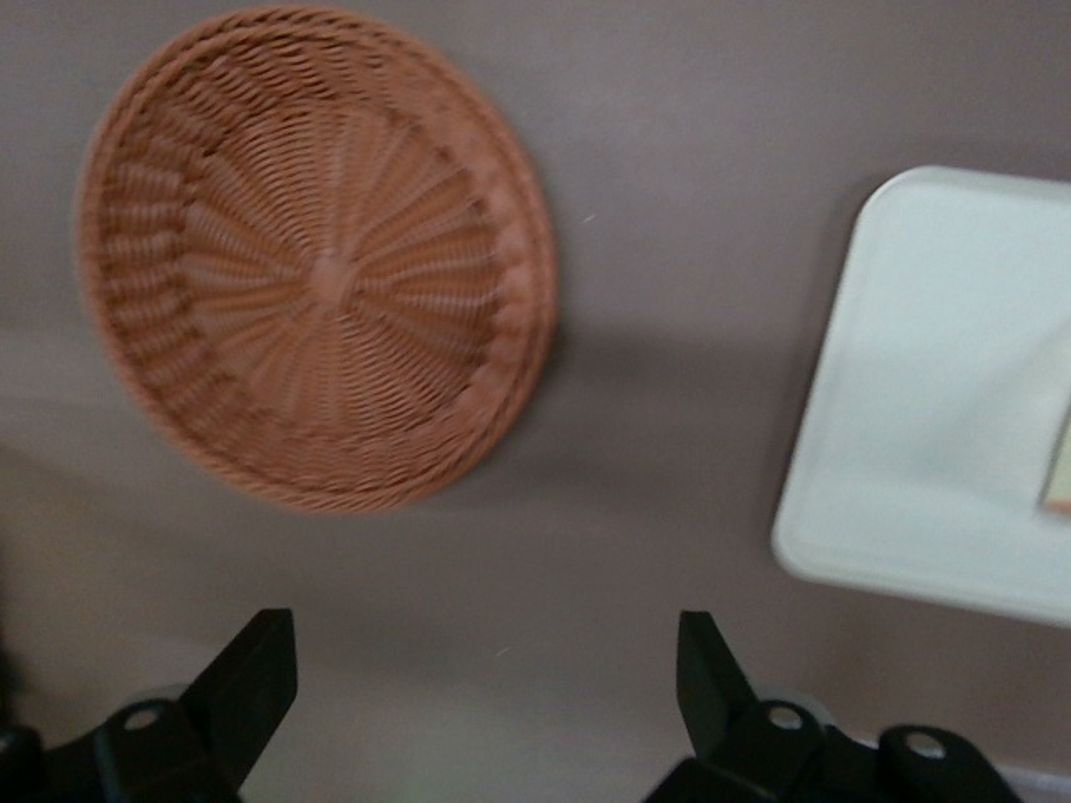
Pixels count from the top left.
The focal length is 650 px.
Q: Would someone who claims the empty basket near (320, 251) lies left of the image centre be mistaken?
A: No.
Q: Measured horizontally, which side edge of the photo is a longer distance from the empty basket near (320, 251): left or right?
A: Right.
